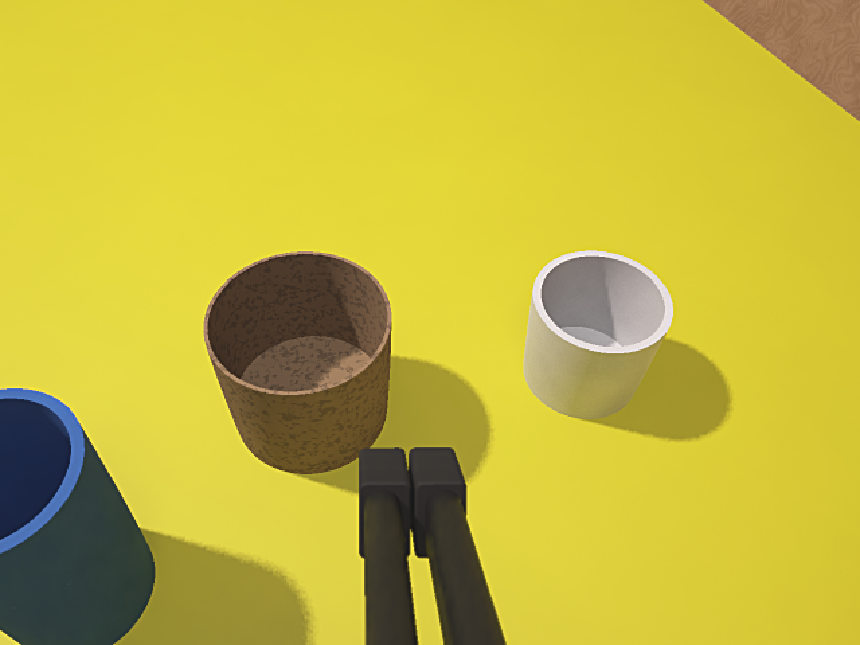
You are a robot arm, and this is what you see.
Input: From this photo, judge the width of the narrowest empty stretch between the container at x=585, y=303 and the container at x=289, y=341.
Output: approximately 5.3 centimeters
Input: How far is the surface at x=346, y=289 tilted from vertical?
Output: approximately 2°
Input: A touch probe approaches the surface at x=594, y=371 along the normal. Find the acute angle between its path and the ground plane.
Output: approximately 2°
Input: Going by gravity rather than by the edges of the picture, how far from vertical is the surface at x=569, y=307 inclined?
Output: approximately 3°
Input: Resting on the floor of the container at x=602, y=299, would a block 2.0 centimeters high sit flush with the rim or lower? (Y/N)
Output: Y
